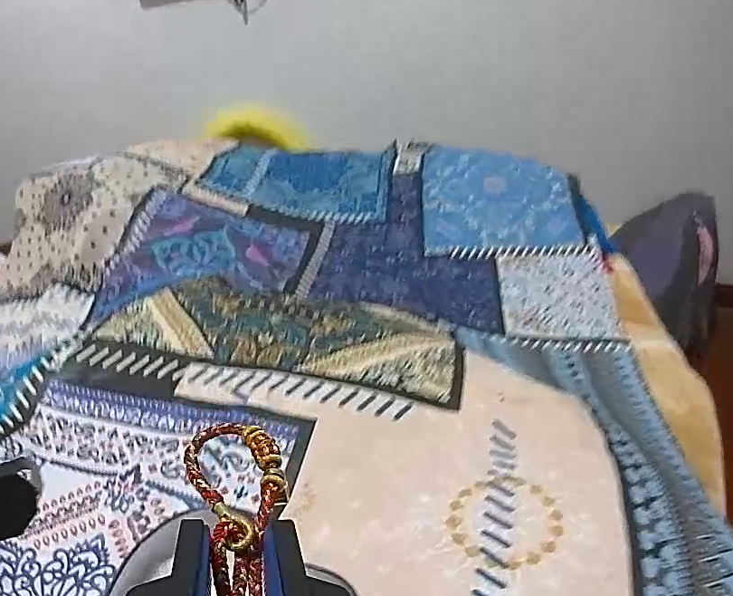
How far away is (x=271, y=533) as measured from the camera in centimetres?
10.7

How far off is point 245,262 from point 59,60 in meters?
1.182

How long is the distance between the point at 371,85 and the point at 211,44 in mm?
410

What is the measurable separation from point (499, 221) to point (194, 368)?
44.0 centimetres

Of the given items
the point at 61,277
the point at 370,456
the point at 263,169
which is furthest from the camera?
the point at 263,169

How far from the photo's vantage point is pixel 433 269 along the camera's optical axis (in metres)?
0.618

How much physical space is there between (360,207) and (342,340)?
0.409 metres

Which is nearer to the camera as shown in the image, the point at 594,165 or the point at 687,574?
the point at 687,574

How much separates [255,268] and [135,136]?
1.064m

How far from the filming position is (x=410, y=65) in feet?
4.260

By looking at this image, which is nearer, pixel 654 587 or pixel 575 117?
pixel 654 587

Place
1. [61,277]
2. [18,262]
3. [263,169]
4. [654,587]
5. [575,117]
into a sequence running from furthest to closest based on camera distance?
[575,117]
[263,169]
[18,262]
[61,277]
[654,587]

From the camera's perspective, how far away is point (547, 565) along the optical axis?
0.680ft

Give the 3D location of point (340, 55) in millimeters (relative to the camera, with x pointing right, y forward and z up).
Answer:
(-33, 1299, 600)

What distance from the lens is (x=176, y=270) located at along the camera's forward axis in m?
0.549

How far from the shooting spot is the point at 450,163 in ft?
2.391

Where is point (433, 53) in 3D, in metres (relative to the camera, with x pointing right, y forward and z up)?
(0.189, 1.280, 0.597)

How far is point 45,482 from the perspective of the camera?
0.252 metres

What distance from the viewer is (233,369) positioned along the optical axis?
1.052ft

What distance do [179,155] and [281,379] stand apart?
54.4cm

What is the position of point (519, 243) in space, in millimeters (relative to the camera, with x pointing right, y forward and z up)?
(177, 624, 66)

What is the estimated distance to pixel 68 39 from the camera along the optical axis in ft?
4.157
